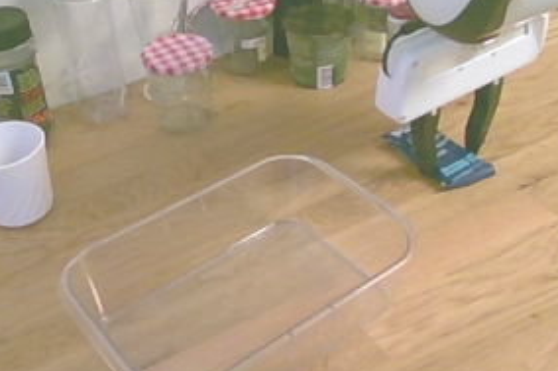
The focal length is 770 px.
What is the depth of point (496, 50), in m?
0.74
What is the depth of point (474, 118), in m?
0.82
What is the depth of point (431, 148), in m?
0.78
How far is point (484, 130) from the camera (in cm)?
81.5
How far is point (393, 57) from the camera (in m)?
0.69
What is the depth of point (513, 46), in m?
0.76
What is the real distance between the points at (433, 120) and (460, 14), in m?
0.22
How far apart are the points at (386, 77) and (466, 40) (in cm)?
14.5
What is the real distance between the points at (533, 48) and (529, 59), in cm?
1.3
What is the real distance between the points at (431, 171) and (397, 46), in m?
0.17
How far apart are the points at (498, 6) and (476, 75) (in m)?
0.23
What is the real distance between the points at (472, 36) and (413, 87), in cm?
14.8
